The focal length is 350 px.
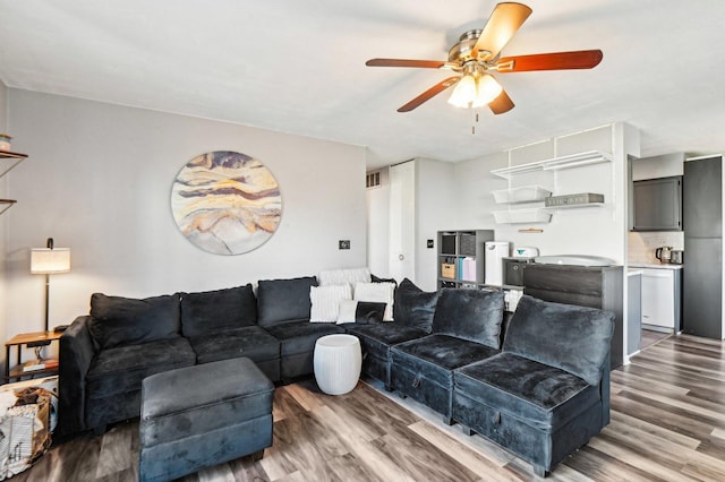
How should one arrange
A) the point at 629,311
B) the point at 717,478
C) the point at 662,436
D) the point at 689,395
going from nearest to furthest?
the point at 717,478
the point at 662,436
the point at 689,395
the point at 629,311

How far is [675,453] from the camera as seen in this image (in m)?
2.19

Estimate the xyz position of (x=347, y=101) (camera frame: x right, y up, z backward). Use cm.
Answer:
(-14, 125, -311)

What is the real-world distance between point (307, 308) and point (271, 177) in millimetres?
1544

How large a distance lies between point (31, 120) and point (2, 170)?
0.48 m

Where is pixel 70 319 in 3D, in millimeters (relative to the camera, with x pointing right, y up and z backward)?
(-2510, -677, -2988)

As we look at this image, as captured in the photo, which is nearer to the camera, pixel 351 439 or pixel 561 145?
pixel 351 439

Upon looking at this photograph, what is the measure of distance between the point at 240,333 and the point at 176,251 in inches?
42.0

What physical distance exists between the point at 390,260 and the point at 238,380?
3.98 meters

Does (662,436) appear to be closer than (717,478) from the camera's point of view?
No

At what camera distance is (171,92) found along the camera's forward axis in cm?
295

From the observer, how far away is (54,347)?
116 inches

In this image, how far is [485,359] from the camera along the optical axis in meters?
2.54

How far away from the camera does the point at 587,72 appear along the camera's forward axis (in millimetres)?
2568

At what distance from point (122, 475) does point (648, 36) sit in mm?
4029

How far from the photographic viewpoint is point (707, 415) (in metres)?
2.64

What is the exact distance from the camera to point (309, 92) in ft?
9.59

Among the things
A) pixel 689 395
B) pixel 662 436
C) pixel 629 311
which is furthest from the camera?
pixel 629 311

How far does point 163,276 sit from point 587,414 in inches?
144

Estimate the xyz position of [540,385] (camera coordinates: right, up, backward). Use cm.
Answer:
(108, -87, -210)

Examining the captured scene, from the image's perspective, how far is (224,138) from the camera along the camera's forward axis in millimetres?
3723

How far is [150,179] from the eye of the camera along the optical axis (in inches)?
132

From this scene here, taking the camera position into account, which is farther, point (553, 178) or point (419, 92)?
point (553, 178)
